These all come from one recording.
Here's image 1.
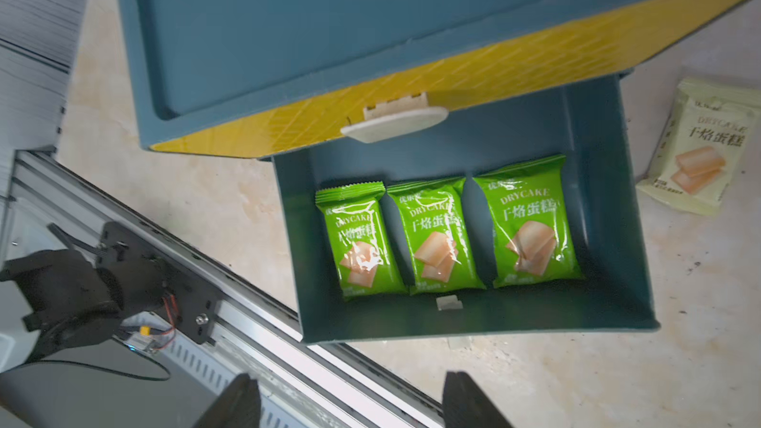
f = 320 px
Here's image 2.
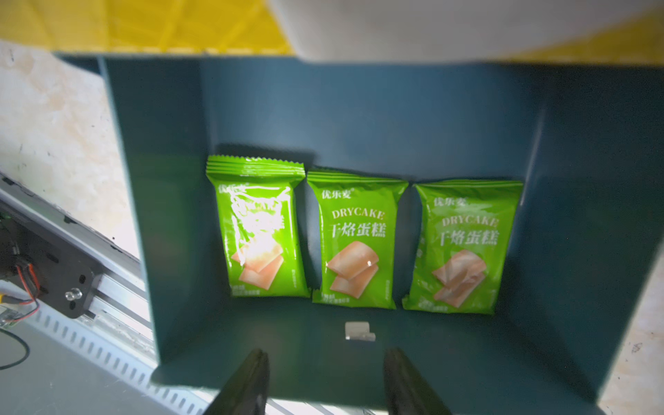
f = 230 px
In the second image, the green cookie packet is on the right.
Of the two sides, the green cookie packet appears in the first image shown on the right.
